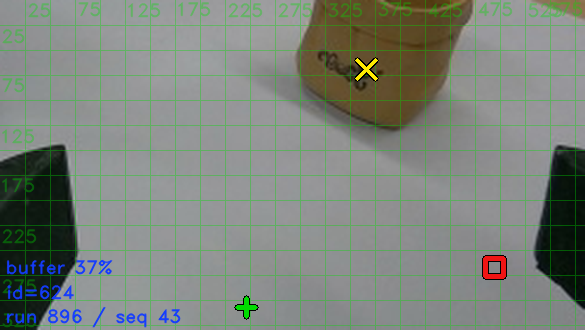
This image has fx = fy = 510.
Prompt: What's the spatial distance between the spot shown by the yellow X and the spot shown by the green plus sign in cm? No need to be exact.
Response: 13

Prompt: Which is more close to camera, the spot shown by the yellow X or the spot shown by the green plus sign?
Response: spot shown by the green plus sign

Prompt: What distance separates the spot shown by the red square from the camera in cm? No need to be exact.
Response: 23

